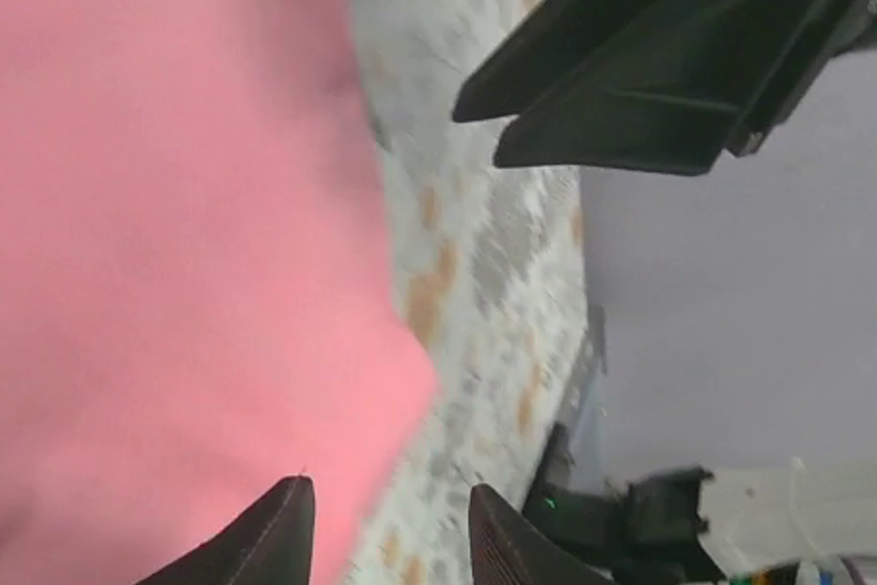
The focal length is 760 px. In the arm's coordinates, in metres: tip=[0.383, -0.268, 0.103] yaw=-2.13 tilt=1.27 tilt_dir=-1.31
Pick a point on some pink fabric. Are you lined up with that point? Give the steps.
Pink fabric: pixel (93, 309)
Spot straight below the gripper: (59, 457)
Offset right in the image: about 0.011 m
Offset up in the image: about 0.037 m
Image right, in the arm's axes = (cos(yaw), sin(yaw)) = (cos(-2.13), sin(-2.13)) = (-0.531, -0.848)
Image up, in the arm's axes = (-sin(yaw), cos(yaw)) = (0.848, -0.531)
Move = offset right * image right + offset up * image up = 0.011 * (-0.531, -0.848) + 0.037 * (0.848, -0.531) = (0.026, -0.029) m
Target = tip + move = (0.383, -0.268) + (0.026, -0.029) = (0.409, -0.297) m
Length of the move = sqrt(0.026^2 + (-0.029)^2) = 0.039 m
Lined up (within 0.02 m)? 0.039 >= 0.02, so no
